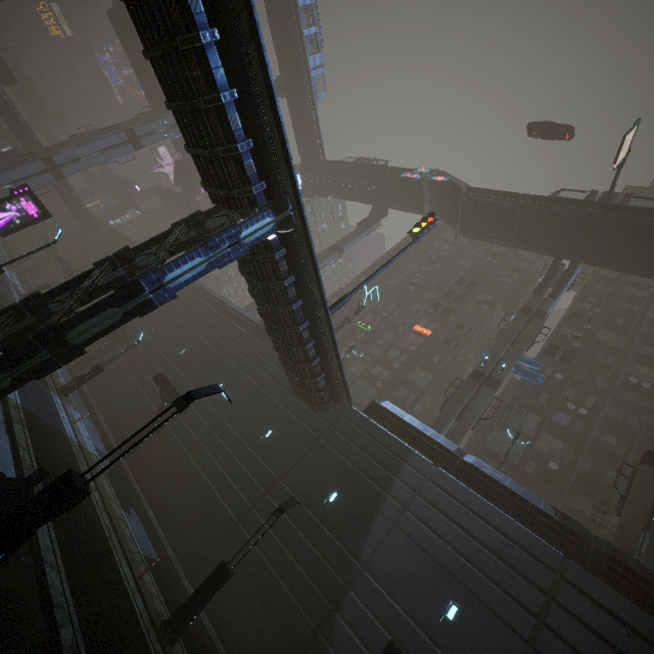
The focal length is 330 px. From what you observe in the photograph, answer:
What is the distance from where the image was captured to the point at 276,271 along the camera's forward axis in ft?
45.0

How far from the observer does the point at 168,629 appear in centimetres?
1035

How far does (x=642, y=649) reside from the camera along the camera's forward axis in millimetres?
11328

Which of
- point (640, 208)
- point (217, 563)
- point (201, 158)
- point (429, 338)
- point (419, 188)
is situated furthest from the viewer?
point (419, 188)

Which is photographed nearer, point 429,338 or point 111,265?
point 111,265

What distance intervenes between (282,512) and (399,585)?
638cm

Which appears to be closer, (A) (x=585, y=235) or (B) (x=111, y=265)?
(B) (x=111, y=265)

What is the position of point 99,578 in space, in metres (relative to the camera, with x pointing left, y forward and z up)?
(6.78, 9.75, -7.51)

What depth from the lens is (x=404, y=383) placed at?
113 ft

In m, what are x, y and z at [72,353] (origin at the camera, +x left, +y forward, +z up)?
(7.21, 9.25, -0.74)

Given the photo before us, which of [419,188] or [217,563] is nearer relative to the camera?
[217,563]

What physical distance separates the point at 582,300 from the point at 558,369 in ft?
36.4

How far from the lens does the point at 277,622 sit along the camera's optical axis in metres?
13.9

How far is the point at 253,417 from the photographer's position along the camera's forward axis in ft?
71.0

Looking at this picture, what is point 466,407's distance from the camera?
24.3 m

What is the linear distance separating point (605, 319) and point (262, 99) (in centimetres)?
4137

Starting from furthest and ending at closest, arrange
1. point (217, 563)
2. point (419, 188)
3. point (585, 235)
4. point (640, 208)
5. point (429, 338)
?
point (419, 188) → point (429, 338) → point (585, 235) → point (640, 208) → point (217, 563)

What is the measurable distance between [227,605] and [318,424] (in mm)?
9326

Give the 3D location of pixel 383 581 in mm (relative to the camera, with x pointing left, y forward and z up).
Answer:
(-2458, 14172, -11050)

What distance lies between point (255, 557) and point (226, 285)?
57.7 meters

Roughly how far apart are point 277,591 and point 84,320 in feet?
45.3

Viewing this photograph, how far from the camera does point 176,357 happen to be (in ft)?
90.4

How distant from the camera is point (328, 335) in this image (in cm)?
1733
